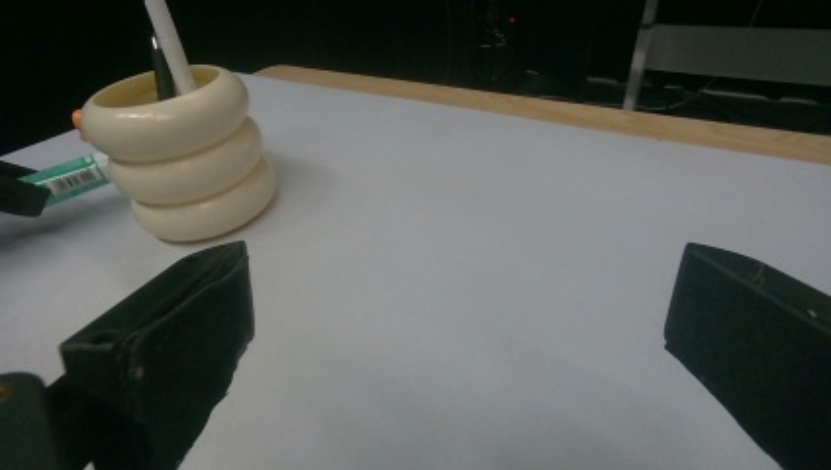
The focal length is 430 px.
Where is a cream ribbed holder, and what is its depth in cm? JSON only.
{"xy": [181, 141], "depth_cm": 25.7}
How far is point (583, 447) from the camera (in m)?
0.17
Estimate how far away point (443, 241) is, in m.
0.28
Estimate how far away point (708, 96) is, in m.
1.74
